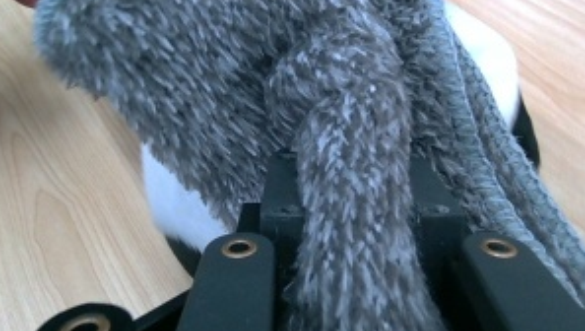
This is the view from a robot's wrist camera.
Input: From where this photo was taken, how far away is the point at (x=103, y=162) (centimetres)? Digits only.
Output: 27.0
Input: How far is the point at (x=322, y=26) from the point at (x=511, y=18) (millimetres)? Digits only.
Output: 241
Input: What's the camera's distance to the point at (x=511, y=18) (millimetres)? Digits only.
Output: 282
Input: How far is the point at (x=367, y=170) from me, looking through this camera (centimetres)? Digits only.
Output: 8.0
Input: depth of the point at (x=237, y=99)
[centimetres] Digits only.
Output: 10.7
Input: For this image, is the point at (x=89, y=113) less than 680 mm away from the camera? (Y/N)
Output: Y
